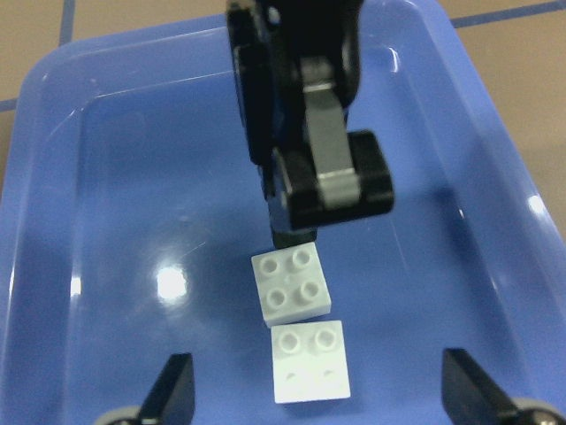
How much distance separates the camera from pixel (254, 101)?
12.6cm
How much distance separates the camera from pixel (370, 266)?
21.5cm
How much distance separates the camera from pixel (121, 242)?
23.2cm
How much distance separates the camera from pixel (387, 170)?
9.6cm
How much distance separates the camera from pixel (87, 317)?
21.5cm
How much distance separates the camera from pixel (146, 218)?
23.8cm
